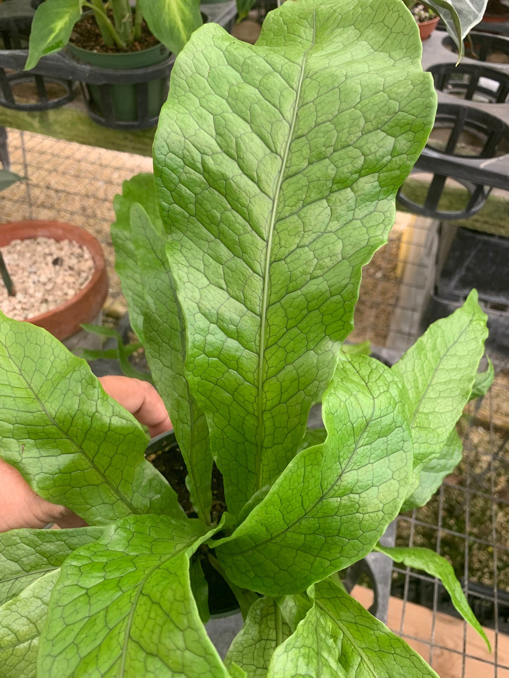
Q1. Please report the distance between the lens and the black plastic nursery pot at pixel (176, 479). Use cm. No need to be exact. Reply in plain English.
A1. Relative to the camera, the black plastic nursery pot at pixel (176, 479) sits at a depth of 55 cm.

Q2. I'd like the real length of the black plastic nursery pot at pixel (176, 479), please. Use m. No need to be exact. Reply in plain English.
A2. A ruler laid along the black plastic nursery pot at pixel (176, 479) would read about 0.14 m.

